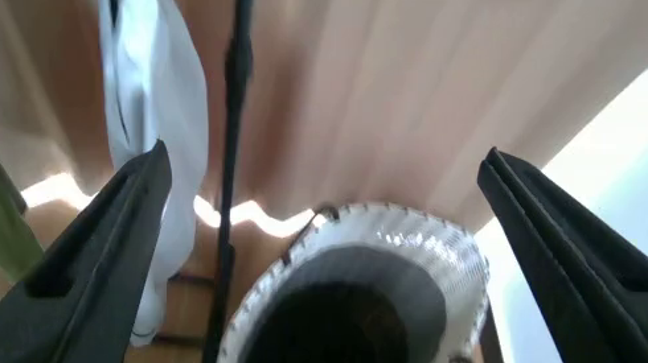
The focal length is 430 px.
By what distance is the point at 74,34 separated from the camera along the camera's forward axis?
2.444ft

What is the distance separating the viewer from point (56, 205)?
104.5 centimetres

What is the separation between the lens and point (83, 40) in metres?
0.757

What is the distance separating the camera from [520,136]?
0.940 meters

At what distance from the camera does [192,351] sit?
98.6 centimetres
